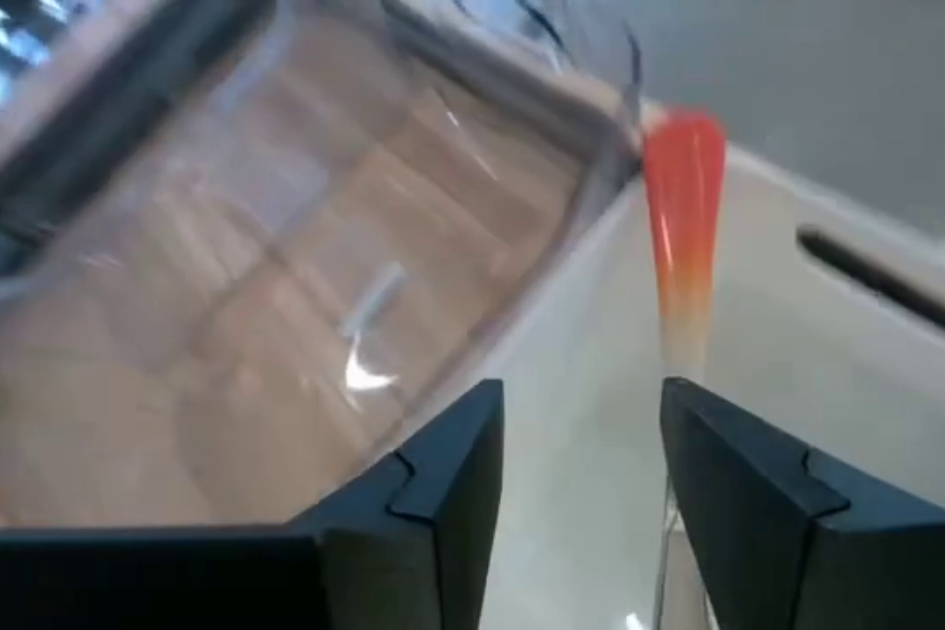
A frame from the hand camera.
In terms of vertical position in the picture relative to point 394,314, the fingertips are further down.
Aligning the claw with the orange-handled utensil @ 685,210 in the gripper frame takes 0.030 metres right and 0.026 metres up.
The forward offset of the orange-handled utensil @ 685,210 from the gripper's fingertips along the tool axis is 0.063 metres.
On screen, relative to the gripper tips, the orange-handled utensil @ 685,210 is higher.
